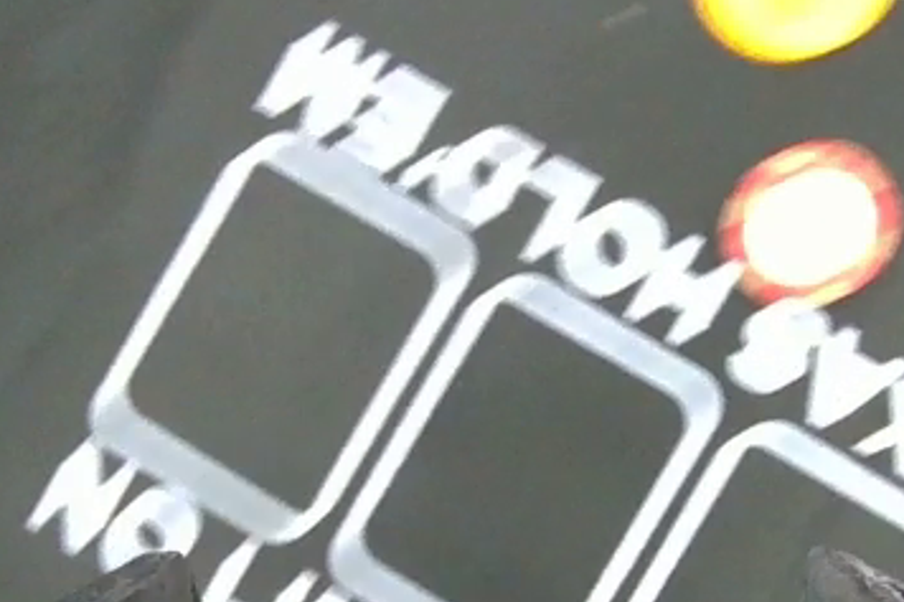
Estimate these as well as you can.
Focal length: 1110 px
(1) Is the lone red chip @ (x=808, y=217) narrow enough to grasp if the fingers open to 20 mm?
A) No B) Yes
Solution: A
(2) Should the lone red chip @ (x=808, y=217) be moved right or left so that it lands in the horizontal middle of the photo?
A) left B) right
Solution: A
